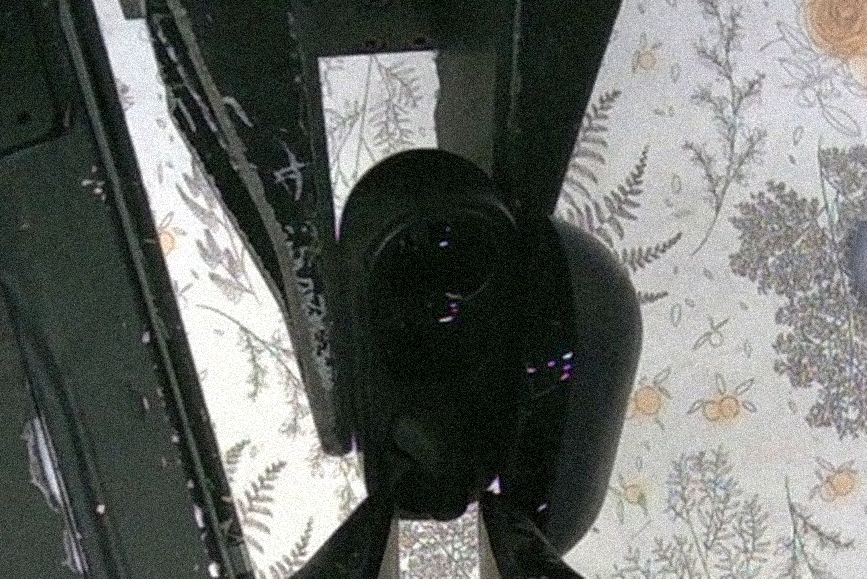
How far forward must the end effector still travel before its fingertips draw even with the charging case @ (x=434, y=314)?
1.0 centimetres

